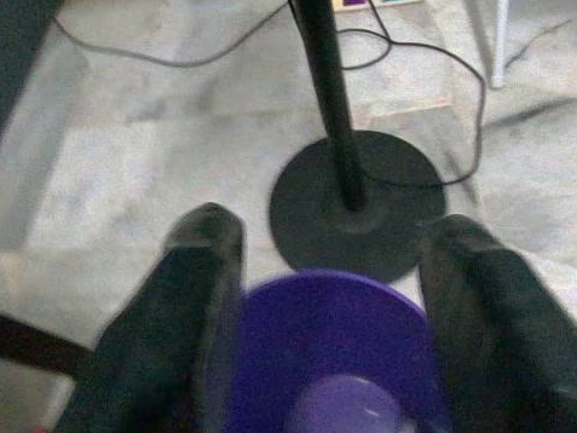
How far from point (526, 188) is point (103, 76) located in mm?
867

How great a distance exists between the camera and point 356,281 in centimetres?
43.6

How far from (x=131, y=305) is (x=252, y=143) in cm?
84.3

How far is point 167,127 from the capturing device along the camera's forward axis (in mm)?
951

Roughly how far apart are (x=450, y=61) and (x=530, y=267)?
89.6cm

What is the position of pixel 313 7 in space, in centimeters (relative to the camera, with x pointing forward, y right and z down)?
(45.6, 2.4, -19.6)

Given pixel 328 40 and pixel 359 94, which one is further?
pixel 359 94

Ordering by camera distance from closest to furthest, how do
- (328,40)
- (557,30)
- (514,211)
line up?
1. (328,40)
2. (514,211)
3. (557,30)

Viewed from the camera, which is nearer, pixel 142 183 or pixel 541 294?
pixel 541 294

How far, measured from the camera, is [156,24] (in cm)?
109.3

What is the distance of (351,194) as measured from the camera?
73.7 centimetres

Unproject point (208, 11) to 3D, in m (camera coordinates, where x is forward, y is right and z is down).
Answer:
(1.081, -0.180, -0.458)

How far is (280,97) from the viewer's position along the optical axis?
3.050 ft

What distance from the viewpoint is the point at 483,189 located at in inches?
30.15

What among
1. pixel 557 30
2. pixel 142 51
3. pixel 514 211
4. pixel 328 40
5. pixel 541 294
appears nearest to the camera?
pixel 541 294

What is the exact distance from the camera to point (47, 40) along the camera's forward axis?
1.14 meters

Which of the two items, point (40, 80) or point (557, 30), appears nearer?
point (557, 30)

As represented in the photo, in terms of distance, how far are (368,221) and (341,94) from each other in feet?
0.84

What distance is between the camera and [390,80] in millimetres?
889

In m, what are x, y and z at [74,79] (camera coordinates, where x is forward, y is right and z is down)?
(1.067, -0.473, -0.302)

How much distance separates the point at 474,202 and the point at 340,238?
21.7cm

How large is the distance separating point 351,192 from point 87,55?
2.417 ft

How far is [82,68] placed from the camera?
3.536 ft
